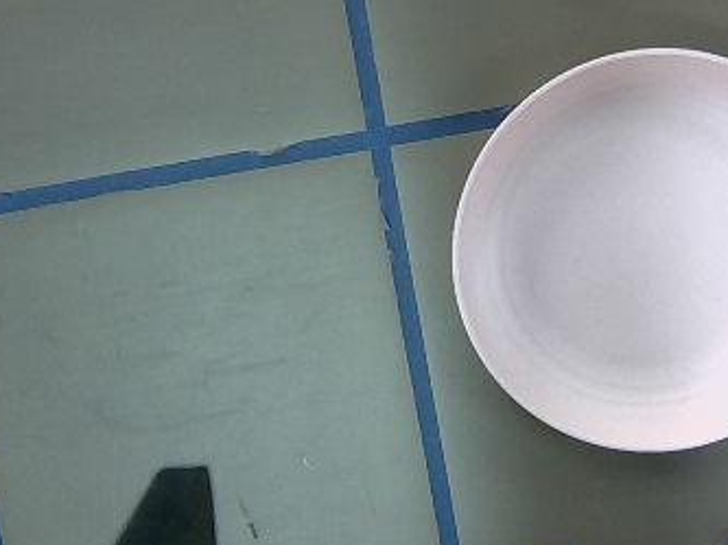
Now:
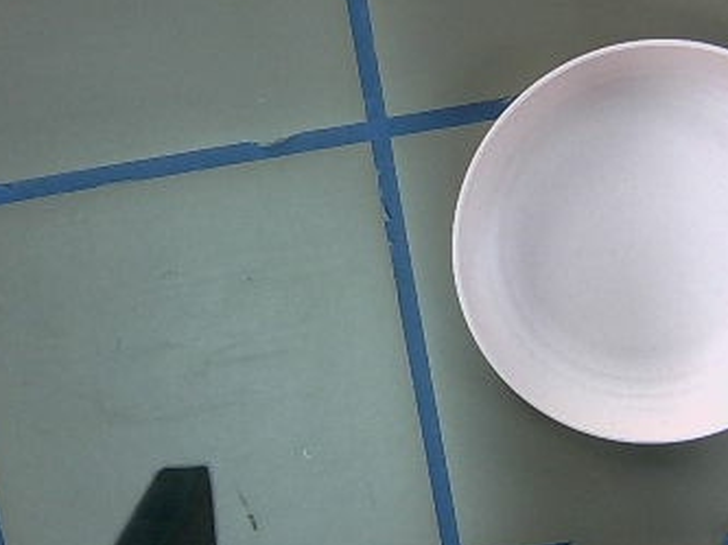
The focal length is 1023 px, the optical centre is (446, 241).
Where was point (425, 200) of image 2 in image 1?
[425, 209]
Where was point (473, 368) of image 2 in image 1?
[473, 377]
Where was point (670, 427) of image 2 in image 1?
[670, 436]
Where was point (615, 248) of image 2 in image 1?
[615, 256]
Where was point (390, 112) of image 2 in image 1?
[389, 121]
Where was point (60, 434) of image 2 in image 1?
[60, 443]
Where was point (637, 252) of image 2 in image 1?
[636, 261]
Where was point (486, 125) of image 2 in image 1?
[485, 134]
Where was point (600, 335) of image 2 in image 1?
[599, 344]
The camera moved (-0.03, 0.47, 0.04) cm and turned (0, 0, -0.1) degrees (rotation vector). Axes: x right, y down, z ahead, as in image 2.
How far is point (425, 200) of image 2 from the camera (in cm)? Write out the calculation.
Match in image 1: (425, 209)
Lens distortion: small
Corrected for the turn = (425, 209) rotated by (0, 0, 0.1) degrees = (425, 209)
Parallax in y = 209 − 200 = 9 px, too small to triangulate
Depth by eye ≈ 51.4 cm
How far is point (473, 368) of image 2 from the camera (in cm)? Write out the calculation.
Match in image 1: (473, 377)
Lens distortion: small
Corrected for the turn = (473, 377) rotated by (0, 0, 0.1) degrees = (473, 377)
Parallax in y = 377 − 368 = 9 px, too small to triangulate
Depth by eye ≈ 52.8 cm
